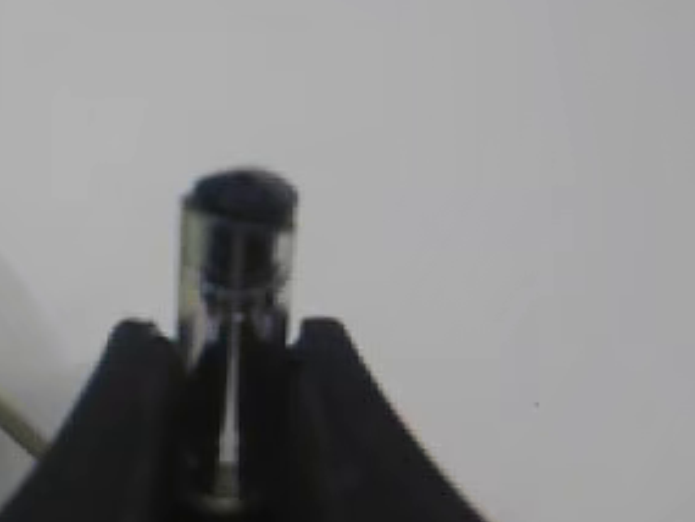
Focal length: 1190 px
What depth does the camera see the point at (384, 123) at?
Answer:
Estimated at 55.7 centimeters.
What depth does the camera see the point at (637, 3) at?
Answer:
Estimated at 71.5 centimeters.
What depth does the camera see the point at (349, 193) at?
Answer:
Estimated at 51.3 centimeters.
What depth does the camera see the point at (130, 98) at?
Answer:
Estimated at 51.4 centimeters.
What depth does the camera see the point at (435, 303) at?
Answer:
Estimated at 48.3 centimeters.
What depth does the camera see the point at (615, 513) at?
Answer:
Estimated at 43.8 centimeters.
